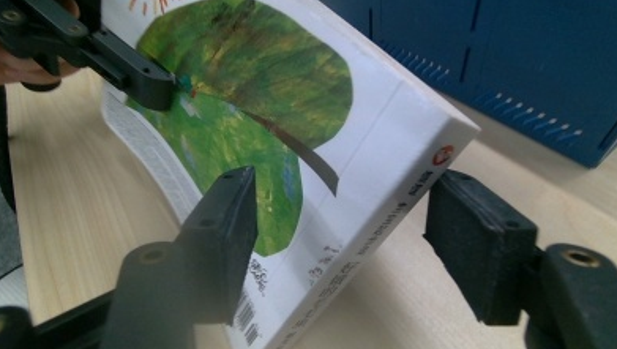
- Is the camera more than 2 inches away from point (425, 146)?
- yep
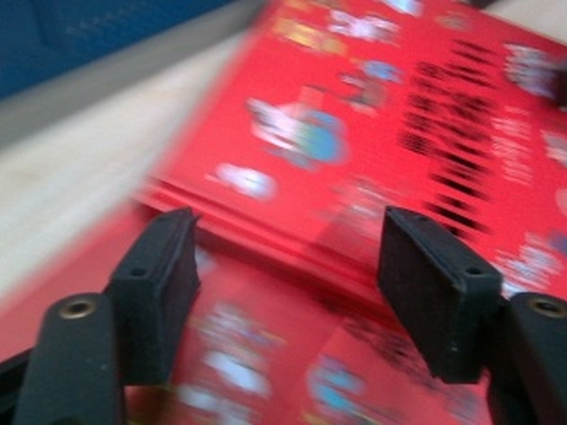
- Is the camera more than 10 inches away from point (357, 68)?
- nope
